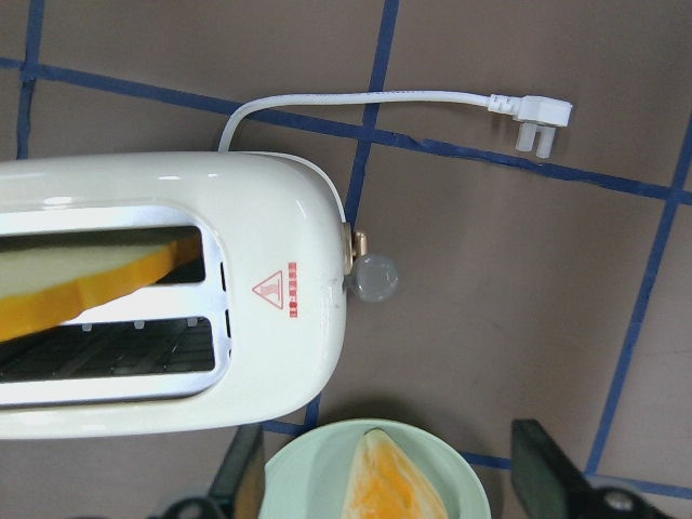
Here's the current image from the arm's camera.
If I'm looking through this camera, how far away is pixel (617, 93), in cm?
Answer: about 36.3 cm
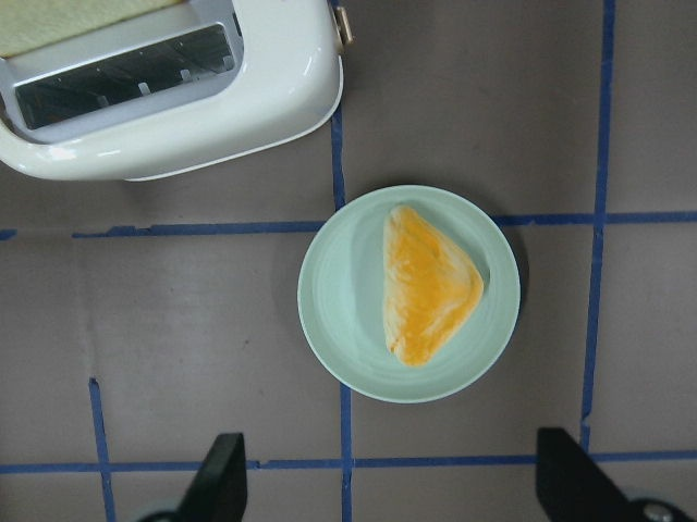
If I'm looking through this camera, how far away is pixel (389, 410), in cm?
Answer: about 49.9 cm
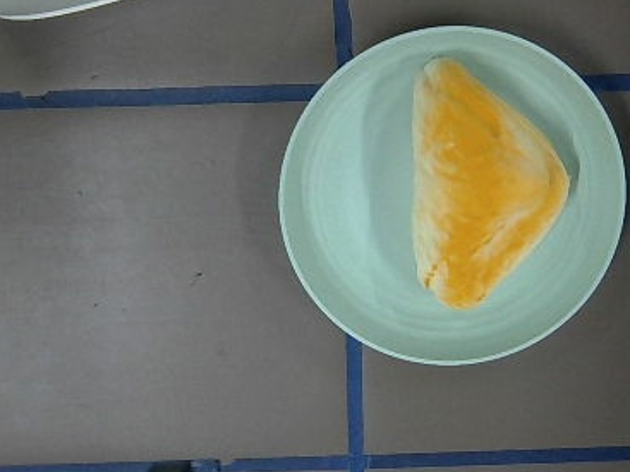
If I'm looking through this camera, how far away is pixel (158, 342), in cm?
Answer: about 51.2 cm
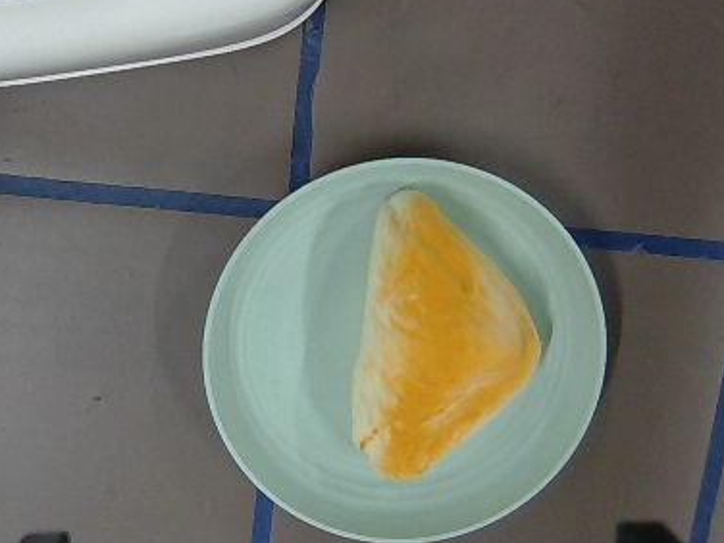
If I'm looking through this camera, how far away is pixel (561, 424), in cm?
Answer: about 47.3 cm
